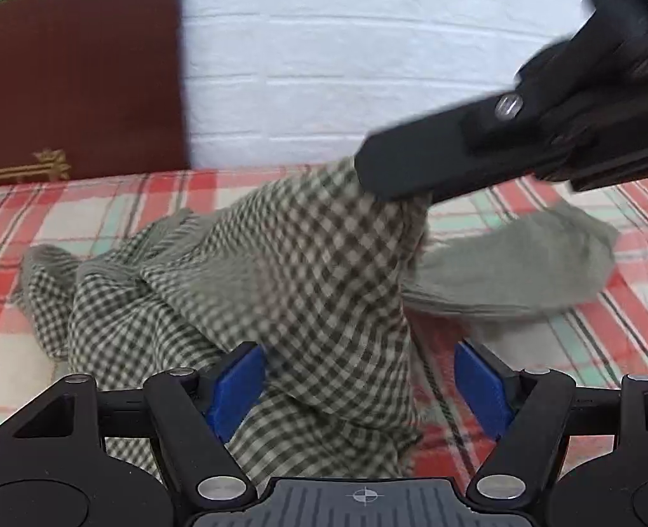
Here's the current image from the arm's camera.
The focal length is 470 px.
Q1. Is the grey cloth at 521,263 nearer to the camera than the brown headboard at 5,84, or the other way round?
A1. grey cloth

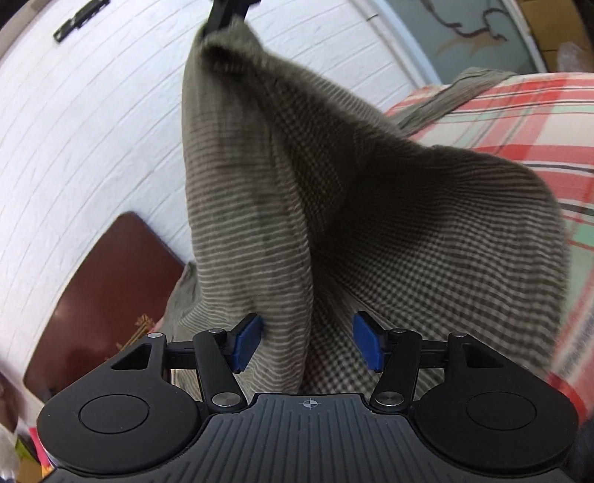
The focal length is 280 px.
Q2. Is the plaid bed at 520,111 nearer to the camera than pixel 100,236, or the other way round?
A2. plaid bed at 520,111

